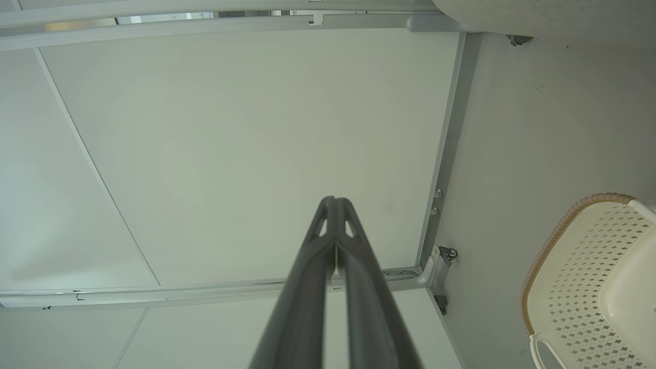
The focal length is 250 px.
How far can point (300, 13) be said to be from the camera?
65.2 centimetres

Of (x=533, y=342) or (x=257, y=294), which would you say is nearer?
(x=533, y=342)

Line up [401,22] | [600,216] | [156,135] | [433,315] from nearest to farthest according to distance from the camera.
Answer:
[600,216], [401,22], [156,135], [433,315]

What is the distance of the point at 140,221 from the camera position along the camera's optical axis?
3.033 ft

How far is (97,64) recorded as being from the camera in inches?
26.38

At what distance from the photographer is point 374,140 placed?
83.9 centimetres

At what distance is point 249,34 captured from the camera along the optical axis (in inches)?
26.23

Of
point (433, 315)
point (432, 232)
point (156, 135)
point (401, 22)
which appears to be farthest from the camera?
point (432, 232)

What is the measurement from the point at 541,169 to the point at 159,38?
1003 mm

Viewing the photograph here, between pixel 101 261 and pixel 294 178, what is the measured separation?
889 mm

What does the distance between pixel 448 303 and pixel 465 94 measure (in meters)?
0.808

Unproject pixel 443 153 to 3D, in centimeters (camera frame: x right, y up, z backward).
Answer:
(42.6, 11.3, -91.5)

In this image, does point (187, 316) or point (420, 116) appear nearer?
point (420, 116)

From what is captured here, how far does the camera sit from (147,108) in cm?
73.5

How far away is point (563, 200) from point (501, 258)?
10.43 inches

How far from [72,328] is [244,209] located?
0.795 metres

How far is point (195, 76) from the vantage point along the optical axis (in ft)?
2.313

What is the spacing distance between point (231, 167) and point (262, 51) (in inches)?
14.76

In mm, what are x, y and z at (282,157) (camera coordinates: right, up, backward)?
(-148, 92, -842)

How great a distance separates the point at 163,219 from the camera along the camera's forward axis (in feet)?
3.042

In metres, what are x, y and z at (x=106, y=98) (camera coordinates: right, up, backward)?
(-0.645, 0.253, -0.712)

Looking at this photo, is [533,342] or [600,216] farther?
[533,342]

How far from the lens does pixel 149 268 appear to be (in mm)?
1042
